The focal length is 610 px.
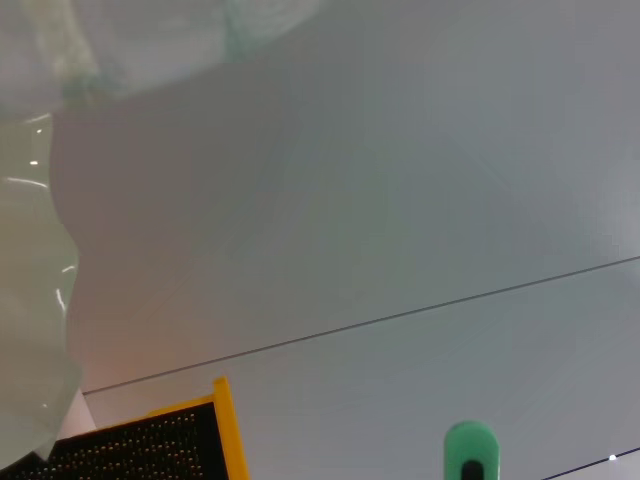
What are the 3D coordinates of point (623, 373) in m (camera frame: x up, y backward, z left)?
(-0.167, -0.785, -0.396)

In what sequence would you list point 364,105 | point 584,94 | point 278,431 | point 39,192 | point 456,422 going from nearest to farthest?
point 39,192 < point 364,105 < point 584,94 < point 278,431 < point 456,422

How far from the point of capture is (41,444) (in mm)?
183

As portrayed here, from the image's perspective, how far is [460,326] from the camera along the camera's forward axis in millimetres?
639

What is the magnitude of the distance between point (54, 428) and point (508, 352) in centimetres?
56.6

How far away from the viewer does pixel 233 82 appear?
0.421 m

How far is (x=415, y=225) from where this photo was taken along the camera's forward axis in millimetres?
541

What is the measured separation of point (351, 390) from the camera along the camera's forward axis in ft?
2.127

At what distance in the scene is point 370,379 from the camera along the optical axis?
646 millimetres

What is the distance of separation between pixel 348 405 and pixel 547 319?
23.8cm

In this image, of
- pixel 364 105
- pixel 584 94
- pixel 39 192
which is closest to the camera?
pixel 39 192

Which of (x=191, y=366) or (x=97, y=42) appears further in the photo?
(x=191, y=366)

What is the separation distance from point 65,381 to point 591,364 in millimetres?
676

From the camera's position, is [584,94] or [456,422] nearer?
[584,94]

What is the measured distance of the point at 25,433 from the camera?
0.190 m

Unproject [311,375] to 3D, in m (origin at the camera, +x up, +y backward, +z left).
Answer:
(-0.134, -0.616, 0.002)

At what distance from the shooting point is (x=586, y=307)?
26.87 inches

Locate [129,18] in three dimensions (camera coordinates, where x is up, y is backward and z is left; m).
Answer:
(0.139, -0.379, 0.113)

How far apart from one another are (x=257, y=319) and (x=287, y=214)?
11.2 centimetres

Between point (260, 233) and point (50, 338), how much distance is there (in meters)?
0.244

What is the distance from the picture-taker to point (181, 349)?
545 millimetres

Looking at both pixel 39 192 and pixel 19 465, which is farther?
pixel 39 192

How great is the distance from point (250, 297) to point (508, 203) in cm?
25.0
